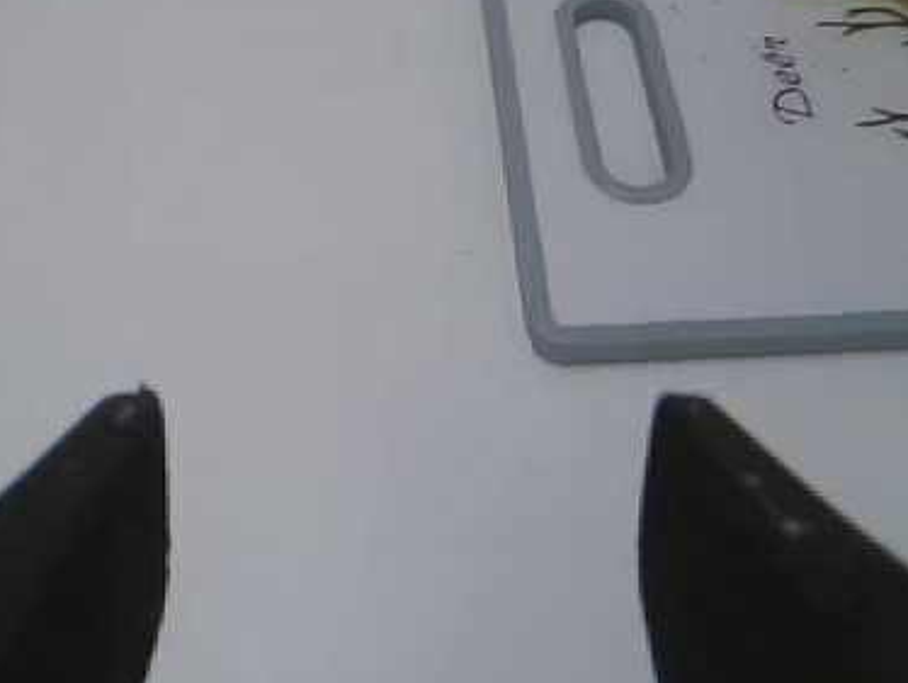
- If you cut the photo in half but wanted to keep the grey handle, which half would you throw away, left or right?
A) left
B) right
- A) left
- If the camera had to face the grey handle squarely, which way would it rotate, left or right?
A) left
B) right
- B) right
